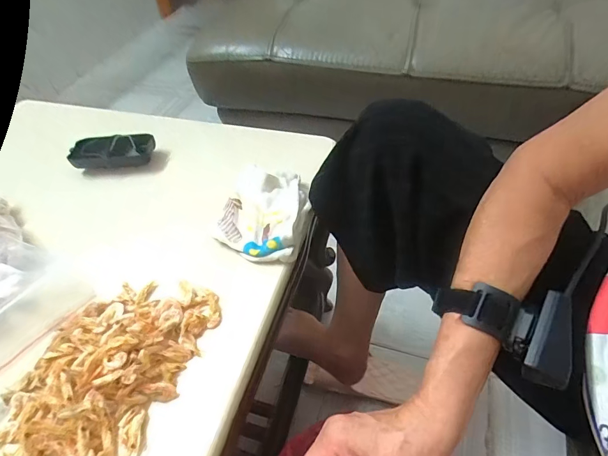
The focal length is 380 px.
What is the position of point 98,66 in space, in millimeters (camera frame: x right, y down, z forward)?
(-980, -771, 1787)

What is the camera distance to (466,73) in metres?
0.794

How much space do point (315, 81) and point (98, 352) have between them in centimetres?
73.5

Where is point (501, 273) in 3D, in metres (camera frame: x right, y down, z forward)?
(0.157, 0.036, 0.299)

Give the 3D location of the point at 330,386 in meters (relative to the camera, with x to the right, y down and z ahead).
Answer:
(0.053, 0.316, 0.749)

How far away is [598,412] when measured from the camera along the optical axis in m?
0.289

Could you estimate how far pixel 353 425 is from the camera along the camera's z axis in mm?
288

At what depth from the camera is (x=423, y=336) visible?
845mm

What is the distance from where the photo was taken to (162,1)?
2.278 metres

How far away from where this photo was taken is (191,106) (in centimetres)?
143.2

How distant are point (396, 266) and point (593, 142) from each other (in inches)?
8.61

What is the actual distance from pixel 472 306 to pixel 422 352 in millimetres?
575

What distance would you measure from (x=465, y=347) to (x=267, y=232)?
8.99 inches

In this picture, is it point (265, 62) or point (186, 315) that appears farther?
point (265, 62)

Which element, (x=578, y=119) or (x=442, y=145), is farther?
(x=442, y=145)

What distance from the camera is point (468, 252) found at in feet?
1.039

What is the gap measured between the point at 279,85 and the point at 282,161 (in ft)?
1.341

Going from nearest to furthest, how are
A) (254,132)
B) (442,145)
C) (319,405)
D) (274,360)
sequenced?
(442,145), (254,132), (319,405), (274,360)

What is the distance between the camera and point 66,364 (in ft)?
1.055

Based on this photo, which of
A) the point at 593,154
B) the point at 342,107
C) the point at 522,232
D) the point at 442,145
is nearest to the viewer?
the point at 593,154

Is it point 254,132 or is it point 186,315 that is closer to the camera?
point 186,315

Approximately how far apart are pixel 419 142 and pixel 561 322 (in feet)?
0.647

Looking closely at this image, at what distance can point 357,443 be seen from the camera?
0.278m
